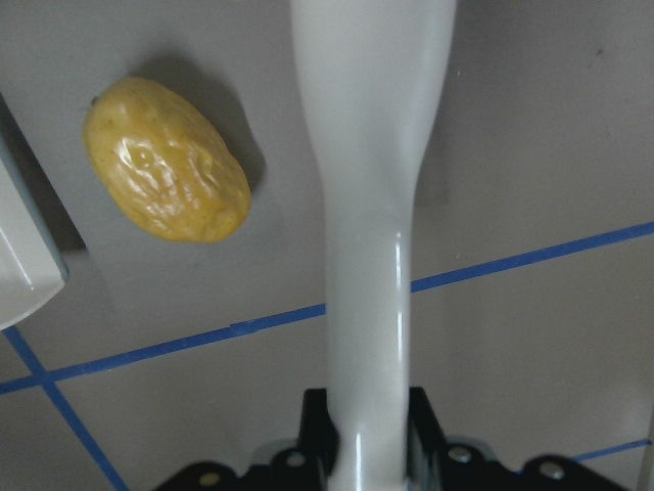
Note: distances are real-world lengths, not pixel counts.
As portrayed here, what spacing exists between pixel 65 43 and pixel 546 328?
36.9 centimetres

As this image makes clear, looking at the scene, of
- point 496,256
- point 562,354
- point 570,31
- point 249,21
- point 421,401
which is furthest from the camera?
point 562,354

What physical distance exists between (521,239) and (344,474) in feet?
0.784

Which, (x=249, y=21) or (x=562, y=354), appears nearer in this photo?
(x=249, y=21)

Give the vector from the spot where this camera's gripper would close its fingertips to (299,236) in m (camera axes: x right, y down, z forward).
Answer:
(-0.032, -0.064, 0.143)

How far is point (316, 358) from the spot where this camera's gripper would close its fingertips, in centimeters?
19.9

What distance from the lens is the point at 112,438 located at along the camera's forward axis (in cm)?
36.9

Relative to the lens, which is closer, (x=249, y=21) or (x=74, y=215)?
(x=249, y=21)

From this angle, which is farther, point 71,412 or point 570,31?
point 71,412

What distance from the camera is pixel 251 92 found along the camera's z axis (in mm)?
256

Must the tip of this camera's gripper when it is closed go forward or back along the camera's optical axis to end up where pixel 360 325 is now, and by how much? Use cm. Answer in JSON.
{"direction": "back", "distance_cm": 3.0}

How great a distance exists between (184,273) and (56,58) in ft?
0.455

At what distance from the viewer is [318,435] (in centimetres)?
12.6

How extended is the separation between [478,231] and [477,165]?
0.158ft

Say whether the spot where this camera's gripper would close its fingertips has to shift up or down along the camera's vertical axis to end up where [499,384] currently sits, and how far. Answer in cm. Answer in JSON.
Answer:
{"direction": "down", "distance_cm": 5.8}

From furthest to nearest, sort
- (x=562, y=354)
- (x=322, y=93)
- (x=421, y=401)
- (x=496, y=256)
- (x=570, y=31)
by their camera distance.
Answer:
(x=562, y=354) > (x=496, y=256) > (x=570, y=31) > (x=421, y=401) > (x=322, y=93)

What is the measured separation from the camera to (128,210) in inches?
9.10

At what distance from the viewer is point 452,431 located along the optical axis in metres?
0.417

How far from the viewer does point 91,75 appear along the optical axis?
0.791ft

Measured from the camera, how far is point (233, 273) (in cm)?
31.0

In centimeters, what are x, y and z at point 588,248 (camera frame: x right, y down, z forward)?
(18.2, 0.4, 33.7)

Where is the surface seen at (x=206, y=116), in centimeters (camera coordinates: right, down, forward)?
(-6.9, -6.9, 25.9)

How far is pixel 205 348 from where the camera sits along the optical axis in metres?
0.337

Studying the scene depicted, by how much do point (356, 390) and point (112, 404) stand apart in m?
0.289

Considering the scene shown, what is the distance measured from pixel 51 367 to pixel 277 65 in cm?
25.8

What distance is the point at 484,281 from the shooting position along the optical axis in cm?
34.0

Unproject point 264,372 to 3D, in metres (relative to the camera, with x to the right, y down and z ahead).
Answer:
(-0.052, 0.098, 0.355)
